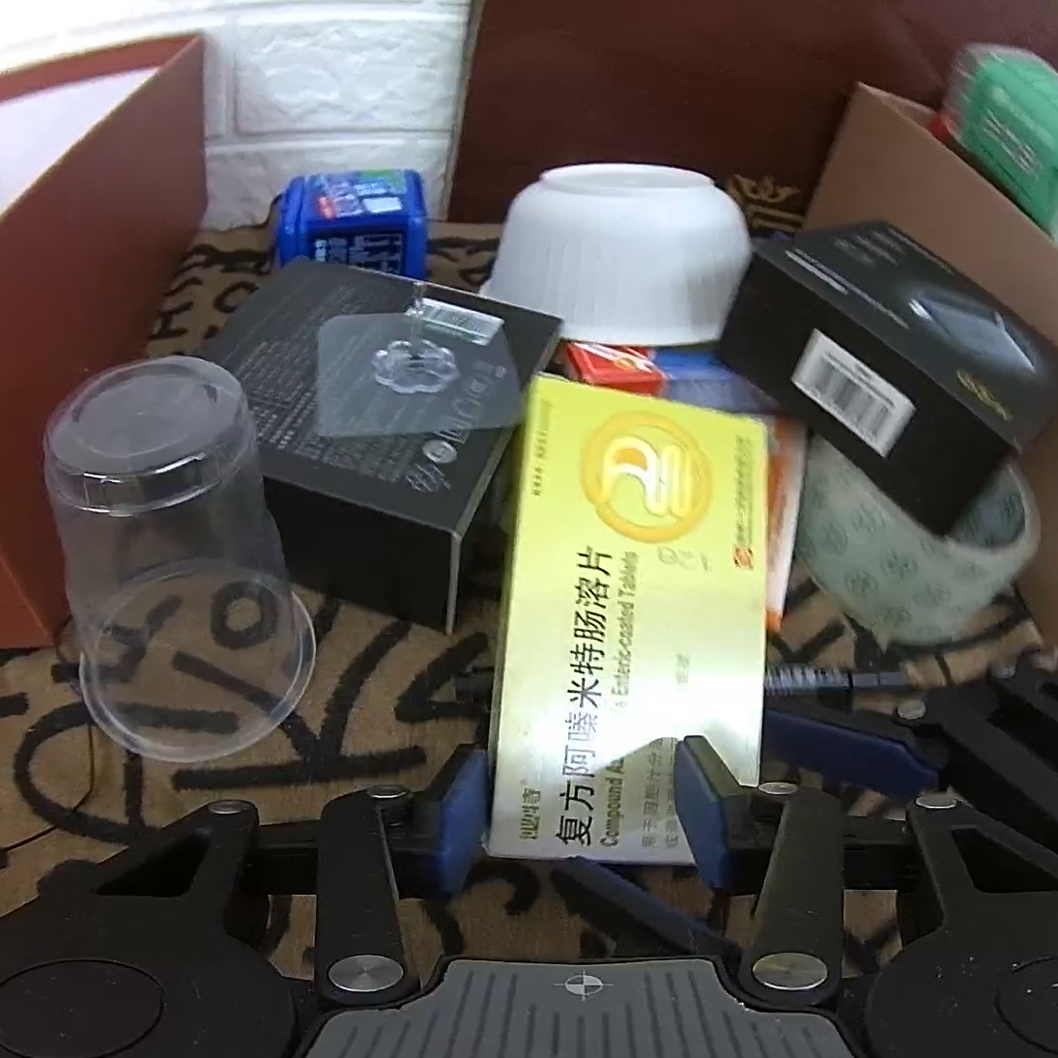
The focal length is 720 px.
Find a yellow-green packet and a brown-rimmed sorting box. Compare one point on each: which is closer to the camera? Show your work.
Yellow-green packet: at (632, 612), depth: about 17.1 cm
Brown-rimmed sorting box: at (4, 263), depth: about 11.6 cm
Compare the depths: 11.6 < 17.1
Answer: brown-rimmed sorting box
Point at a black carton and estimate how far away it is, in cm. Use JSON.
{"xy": [851, 324], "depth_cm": 18.9}
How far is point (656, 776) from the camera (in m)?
0.163
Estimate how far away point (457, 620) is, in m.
0.203
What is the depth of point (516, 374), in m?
0.202
